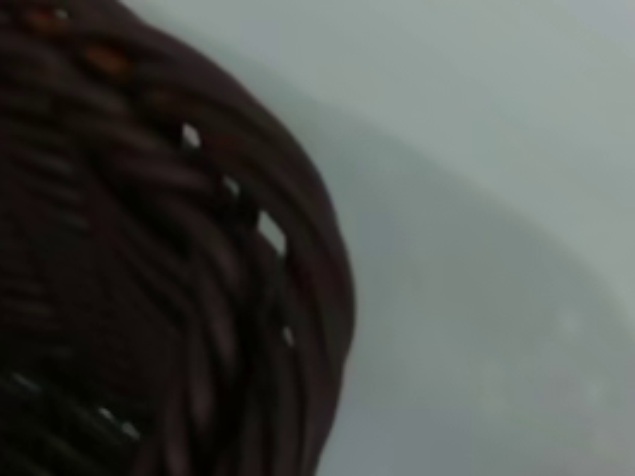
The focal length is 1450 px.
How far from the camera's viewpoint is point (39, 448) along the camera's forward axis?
0.28 m

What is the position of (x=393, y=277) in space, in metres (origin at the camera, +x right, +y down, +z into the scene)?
(0.016, 0.008, 0.307)

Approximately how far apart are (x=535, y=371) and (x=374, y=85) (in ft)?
0.25

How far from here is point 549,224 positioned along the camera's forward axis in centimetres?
30.7

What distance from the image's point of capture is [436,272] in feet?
1.00

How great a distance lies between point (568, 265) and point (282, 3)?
0.09 m

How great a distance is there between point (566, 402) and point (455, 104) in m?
0.07

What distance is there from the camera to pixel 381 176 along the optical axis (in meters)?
0.32

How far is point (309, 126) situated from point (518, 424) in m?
0.08

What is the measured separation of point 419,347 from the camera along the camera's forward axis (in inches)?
11.79

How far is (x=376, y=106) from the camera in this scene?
323 mm

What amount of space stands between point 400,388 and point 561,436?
0.03 metres

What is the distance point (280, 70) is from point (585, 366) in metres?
0.10

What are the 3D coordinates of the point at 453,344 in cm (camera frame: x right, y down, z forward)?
(2.8, 2.2, 29.9)

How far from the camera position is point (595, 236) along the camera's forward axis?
30.4cm

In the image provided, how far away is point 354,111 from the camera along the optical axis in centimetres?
32.3

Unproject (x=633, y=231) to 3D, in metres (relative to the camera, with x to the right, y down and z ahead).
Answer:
(0.066, -0.001, 0.304)

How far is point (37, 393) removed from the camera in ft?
0.94
